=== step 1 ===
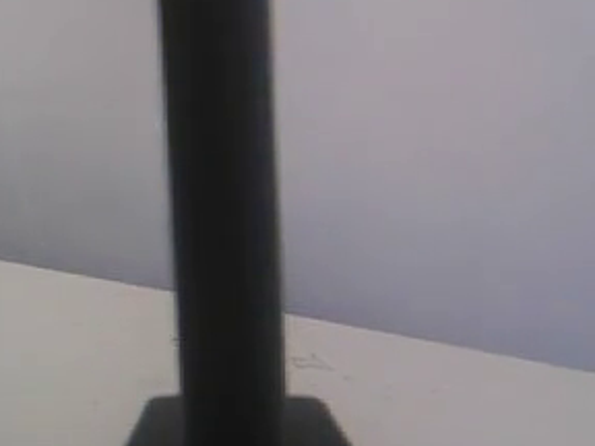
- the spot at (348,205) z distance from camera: 60 cm
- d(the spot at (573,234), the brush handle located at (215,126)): 50 cm
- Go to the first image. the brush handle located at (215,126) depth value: 8 cm
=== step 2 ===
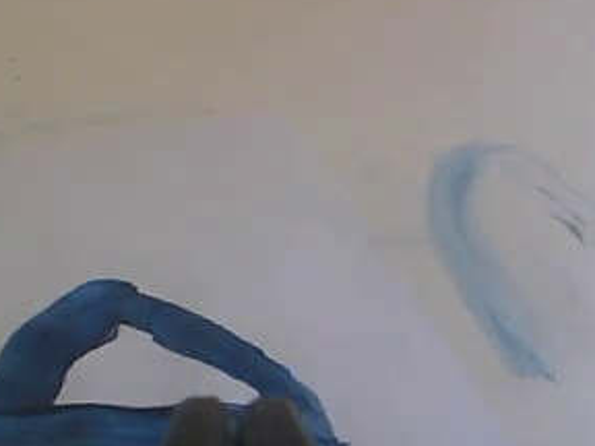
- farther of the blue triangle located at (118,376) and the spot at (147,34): The spot at (147,34)
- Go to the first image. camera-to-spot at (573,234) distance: 56 cm
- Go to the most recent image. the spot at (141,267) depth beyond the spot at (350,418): 6 cm
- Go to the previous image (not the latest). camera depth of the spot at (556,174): 54 cm
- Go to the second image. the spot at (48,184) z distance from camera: 45 cm
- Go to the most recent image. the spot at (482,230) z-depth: 44 cm
